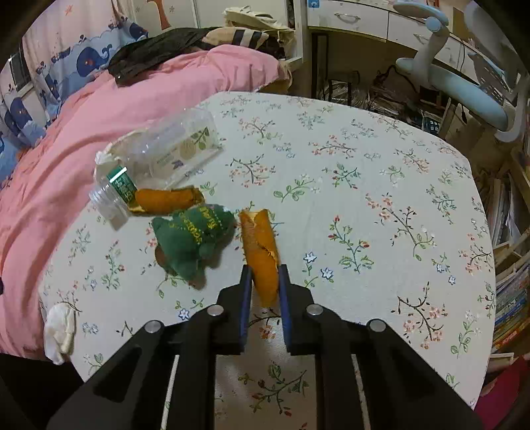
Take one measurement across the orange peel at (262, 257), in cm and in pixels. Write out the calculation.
Real size: about 2.1 cm
Endpoints: (246, 262), (278, 254)
Size in the image = sqrt((278 - 246)^2 + (262 - 254)^2) = 33 px
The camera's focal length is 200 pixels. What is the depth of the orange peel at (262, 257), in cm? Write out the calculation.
Depth = focal length * real size / size in the image = 200 * 2.1 / 33 = 12.7 cm
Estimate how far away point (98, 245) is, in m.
0.16
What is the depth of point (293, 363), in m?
0.10
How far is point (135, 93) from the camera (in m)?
0.33
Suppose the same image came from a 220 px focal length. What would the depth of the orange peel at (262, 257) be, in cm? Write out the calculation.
Depth = focal length * real size / size in the image = 220 * 2.1 / 33 = 14.0 cm
